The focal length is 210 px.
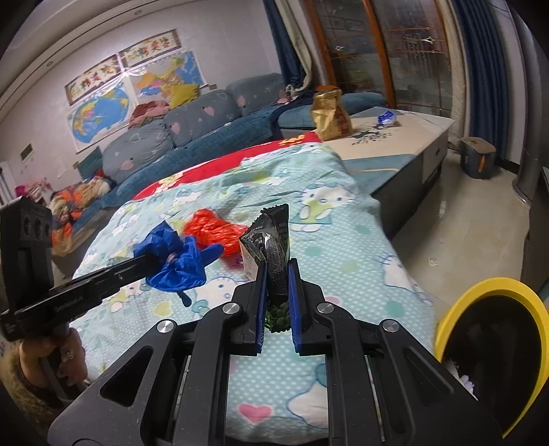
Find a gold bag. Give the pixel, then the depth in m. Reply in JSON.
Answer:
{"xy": [329, 115], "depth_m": 0.917}

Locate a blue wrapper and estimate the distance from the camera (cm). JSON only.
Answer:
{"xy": [385, 118], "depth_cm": 97.7}

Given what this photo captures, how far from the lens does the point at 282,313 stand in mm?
112

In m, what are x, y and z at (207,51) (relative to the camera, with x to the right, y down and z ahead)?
(-0.981, -2.431, 2.250)

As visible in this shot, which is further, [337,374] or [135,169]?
[135,169]

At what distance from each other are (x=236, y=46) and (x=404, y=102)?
2521 millimetres

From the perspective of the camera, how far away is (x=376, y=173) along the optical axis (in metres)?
0.645

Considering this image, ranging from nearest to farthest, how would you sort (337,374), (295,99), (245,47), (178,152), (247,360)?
(337,374) → (247,360) → (178,152) → (295,99) → (245,47)

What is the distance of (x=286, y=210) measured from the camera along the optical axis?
0.131m

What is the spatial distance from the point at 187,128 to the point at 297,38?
1.795 metres

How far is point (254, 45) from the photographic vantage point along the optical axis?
2.531 meters

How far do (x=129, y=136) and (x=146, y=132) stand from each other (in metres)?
0.240

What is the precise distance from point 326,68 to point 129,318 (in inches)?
115.57

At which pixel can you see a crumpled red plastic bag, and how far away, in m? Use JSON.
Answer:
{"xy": [213, 230], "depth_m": 0.310}

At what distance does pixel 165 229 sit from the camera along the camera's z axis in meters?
0.176

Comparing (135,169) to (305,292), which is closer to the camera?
(305,292)

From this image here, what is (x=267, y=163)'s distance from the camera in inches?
18.92

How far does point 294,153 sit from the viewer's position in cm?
50.8

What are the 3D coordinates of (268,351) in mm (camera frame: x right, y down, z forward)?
(-6, 127, 174)

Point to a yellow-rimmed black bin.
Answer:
(487, 343)

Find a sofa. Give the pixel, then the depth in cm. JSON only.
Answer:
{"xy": [192, 134], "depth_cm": 232.4}

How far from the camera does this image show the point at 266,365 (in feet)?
0.531

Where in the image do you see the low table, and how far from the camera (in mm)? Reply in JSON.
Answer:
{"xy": [404, 137], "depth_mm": 817}
